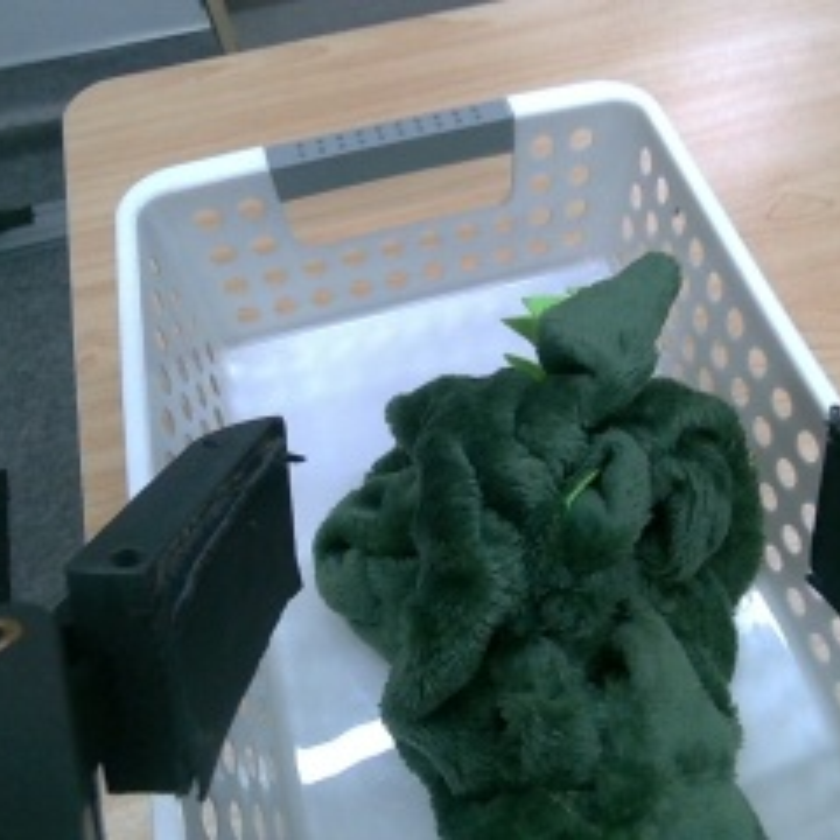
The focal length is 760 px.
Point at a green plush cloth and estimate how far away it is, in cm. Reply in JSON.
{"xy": [540, 547], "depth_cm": 15.2}
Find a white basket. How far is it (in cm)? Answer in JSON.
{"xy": [278, 323], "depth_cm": 28.4}
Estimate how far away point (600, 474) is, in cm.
17.7
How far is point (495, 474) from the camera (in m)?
0.165
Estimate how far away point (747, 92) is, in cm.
36.1
